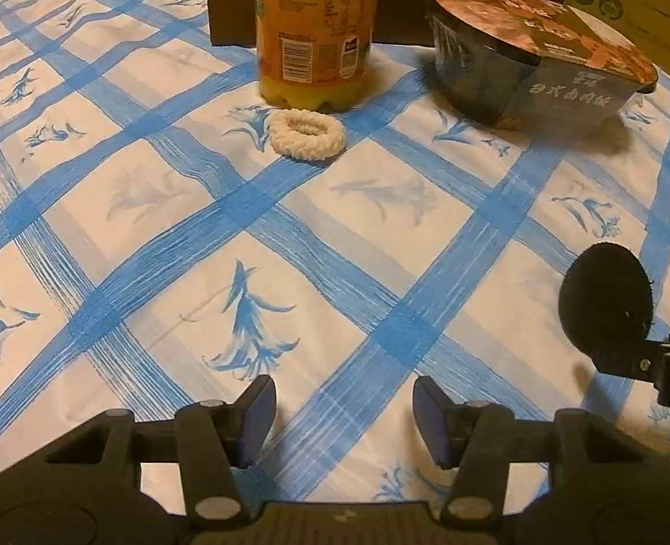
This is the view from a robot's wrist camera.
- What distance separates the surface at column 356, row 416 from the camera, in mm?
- Roughly 191 millimetres from the viewpoint.
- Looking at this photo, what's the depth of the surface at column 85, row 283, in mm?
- Estimated at 213 millimetres.
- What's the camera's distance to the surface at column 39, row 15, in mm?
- Its depth is about 401 millimetres.
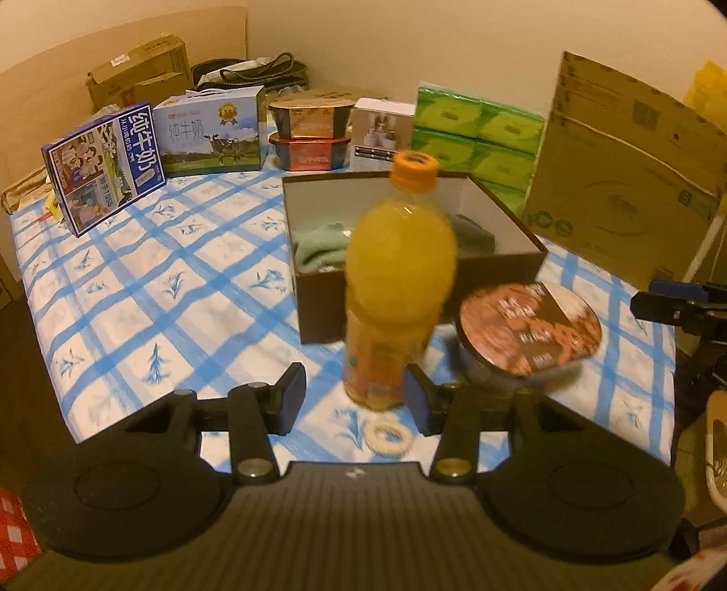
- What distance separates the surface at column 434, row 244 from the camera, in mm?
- Roughly 238 millimetres from the viewpoint.
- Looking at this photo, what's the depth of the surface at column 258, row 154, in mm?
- Estimated at 779 millimetres.
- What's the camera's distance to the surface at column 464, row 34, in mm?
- Its depth is about 907 millimetres.
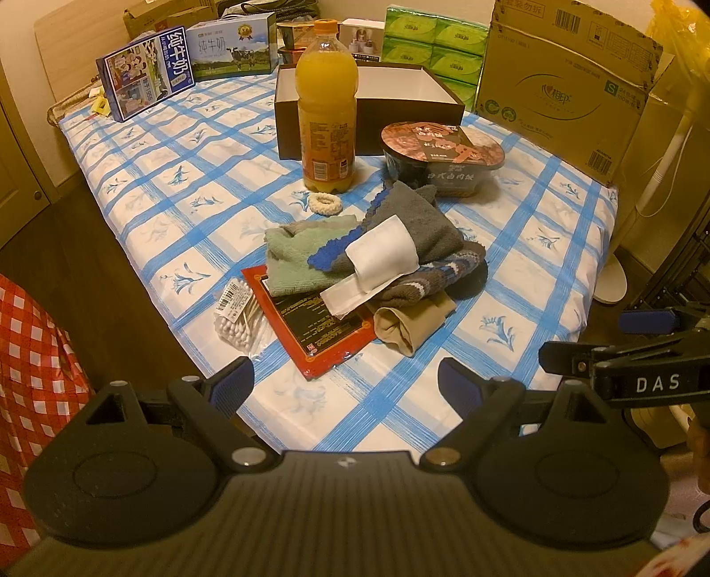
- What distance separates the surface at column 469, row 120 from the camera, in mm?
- Roughly 718 millimetres from the viewpoint.
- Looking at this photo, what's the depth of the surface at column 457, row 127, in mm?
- Estimated at 526 millimetres.
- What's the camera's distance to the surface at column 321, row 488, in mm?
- Its depth is about 51 millimetres.
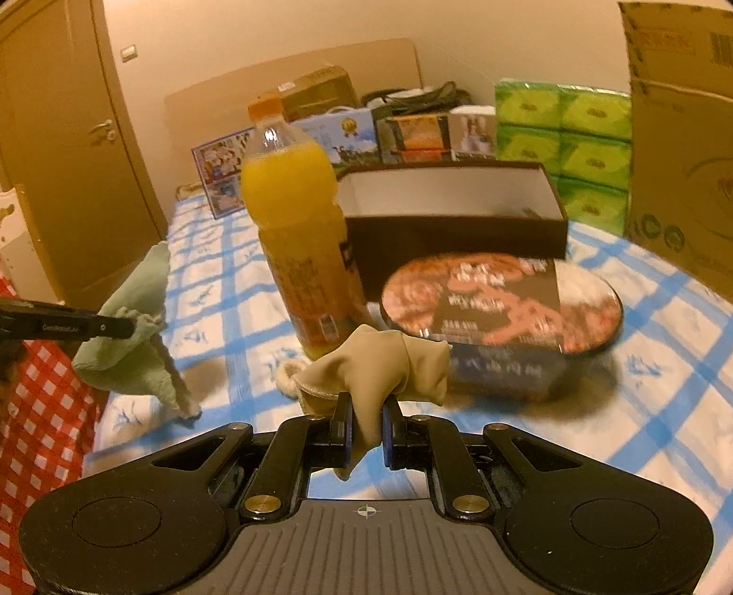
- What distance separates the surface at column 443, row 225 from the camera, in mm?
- Roughly 356 millimetres from the viewpoint.
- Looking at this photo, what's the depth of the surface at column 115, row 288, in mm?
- Estimated at 1688 millimetres.
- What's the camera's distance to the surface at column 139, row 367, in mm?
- Its depth is about 300 millimetres.
